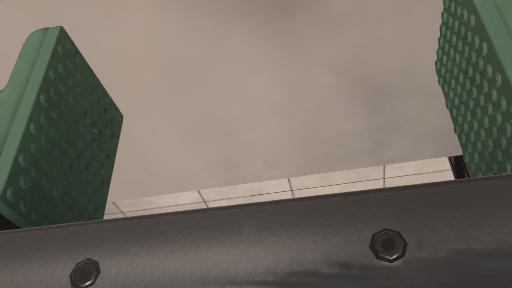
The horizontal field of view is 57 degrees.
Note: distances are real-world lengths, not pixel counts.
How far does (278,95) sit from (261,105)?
0.017m

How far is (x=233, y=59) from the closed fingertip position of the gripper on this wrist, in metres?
0.210

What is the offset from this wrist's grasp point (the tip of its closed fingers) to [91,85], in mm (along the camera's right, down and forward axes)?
(-47, 10, 4)

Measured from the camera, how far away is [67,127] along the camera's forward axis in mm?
117

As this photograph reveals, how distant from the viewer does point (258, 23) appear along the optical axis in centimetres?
31.1

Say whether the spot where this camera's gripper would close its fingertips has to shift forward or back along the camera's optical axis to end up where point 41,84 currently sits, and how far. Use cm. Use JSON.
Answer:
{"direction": "back", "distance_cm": 2.0}

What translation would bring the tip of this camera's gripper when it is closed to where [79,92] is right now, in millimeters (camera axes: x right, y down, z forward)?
(-47, 13, -5)

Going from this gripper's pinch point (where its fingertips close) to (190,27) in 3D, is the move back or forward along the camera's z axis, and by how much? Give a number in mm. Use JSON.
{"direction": "forward", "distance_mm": 183}

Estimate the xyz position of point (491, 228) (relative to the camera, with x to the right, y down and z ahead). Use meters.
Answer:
(0.030, 0.011, 0.061)

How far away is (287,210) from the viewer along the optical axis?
0.068 metres

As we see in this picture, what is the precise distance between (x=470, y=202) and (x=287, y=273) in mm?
26

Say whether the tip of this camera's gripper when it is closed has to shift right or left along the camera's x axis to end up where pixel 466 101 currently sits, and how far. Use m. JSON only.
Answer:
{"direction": "right", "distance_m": 0.048}

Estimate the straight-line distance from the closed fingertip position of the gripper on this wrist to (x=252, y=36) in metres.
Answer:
0.196

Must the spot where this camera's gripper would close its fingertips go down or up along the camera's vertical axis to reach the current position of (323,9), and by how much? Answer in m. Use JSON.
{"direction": "up", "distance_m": 0.060}

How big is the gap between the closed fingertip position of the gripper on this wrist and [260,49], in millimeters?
203

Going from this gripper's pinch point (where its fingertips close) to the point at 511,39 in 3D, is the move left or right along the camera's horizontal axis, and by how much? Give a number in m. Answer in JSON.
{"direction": "right", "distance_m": 0.046}

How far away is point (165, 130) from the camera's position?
396 mm

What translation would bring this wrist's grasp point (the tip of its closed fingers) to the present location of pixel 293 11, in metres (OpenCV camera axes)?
(0.023, -0.059, 0.175)

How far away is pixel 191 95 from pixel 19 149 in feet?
0.878

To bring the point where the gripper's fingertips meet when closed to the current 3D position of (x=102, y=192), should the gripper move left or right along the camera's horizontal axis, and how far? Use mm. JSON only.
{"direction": "left", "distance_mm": 43}
